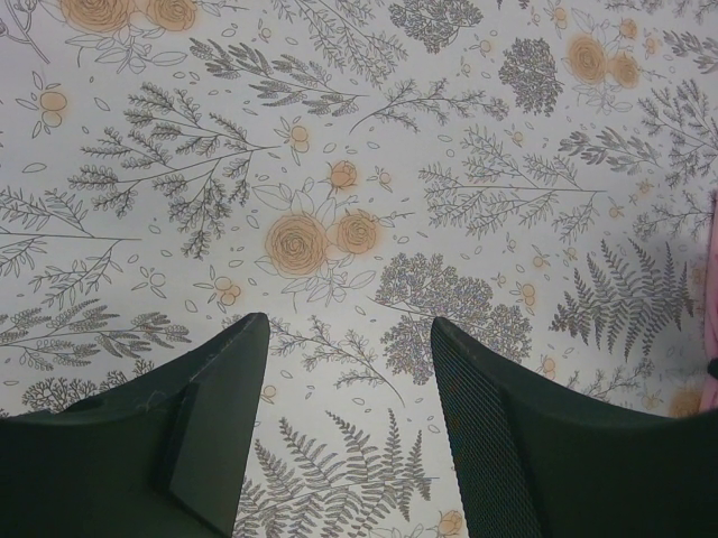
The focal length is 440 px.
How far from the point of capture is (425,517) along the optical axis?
0.298 metres

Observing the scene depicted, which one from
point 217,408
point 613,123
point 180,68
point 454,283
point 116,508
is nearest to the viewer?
point 116,508

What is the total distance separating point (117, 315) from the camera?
246 mm

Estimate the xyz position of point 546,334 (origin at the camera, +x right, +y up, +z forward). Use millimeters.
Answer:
(150, -47, 334)

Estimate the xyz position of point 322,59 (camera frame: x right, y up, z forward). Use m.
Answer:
(-0.018, 0.141, 0.289)

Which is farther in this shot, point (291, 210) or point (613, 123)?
point (613, 123)

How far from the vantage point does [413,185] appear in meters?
0.305

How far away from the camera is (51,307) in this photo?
237 millimetres

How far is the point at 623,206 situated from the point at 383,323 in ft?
0.767

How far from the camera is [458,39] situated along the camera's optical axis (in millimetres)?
321

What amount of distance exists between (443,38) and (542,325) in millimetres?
225

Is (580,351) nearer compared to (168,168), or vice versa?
(168,168)

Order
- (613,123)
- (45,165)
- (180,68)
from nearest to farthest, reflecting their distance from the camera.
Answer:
(45,165), (180,68), (613,123)

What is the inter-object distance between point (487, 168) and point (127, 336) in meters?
0.265

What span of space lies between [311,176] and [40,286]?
0.543ft

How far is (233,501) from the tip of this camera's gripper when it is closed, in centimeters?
6.2

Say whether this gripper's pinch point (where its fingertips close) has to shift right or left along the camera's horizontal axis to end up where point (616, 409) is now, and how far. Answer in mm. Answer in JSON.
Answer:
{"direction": "right", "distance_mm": 47}

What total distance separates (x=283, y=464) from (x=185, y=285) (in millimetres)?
125

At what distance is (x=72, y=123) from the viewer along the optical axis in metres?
0.243

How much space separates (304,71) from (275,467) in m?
0.252

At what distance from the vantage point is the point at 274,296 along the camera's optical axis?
274mm

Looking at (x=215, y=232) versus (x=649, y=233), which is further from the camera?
(x=649, y=233)

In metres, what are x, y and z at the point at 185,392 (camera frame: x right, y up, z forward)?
(-0.031, -0.023, 0.083)

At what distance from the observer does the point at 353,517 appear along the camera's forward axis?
0.929 feet

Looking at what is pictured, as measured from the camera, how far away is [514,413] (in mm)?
74

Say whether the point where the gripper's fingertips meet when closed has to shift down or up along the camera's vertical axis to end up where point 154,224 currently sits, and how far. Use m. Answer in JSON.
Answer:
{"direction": "up", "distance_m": 0.046}

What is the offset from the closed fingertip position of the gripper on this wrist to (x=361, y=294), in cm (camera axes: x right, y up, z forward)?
(0.9, 0.4, 14.1)
